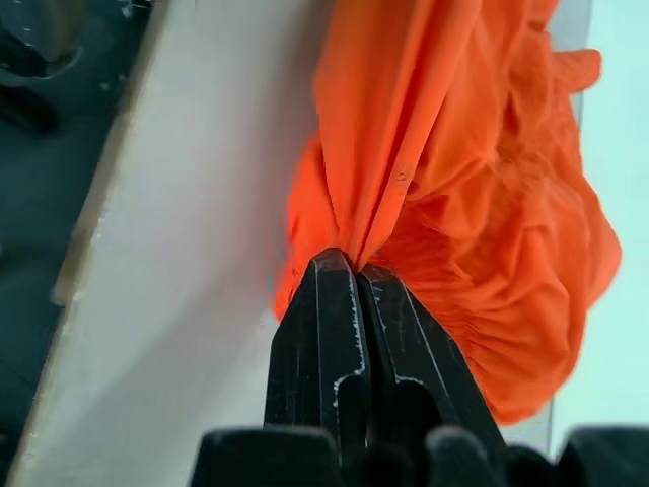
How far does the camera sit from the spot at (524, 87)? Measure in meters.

0.223 m.

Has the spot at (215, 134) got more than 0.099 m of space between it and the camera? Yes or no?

Yes.

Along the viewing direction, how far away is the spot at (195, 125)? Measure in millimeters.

156 mm.

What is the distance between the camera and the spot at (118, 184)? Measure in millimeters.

137 mm.

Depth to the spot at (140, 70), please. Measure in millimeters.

144 mm.

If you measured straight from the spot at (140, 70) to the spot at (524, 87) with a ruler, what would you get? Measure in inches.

7.8 in.

